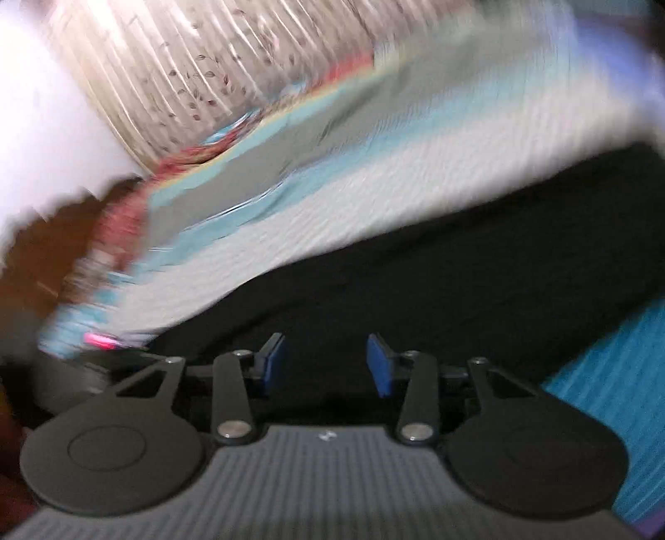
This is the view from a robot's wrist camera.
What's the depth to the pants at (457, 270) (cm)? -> 24.9 centimeters from the camera.
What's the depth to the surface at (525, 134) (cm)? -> 32.3 centimeters from the camera.
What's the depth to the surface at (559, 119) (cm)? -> 29.7 centimeters from the camera.
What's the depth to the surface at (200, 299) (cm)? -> 56.8 centimeters from the camera.
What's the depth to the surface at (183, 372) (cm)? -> 8.0 centimeters from the camera.
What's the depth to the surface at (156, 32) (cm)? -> 110.8 centimeters from the camera.
